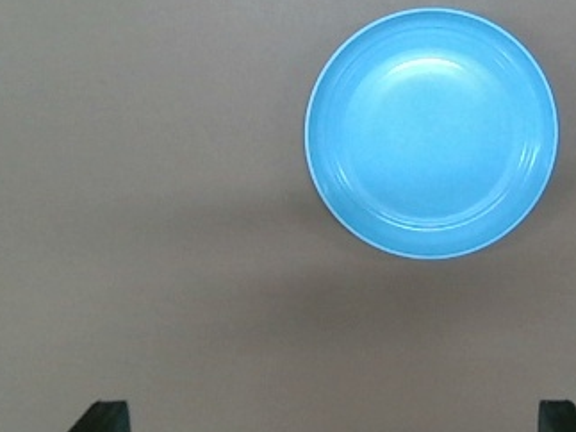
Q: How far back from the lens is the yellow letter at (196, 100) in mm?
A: yellow letter not found
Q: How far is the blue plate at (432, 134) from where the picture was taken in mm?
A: approximately 545 mm
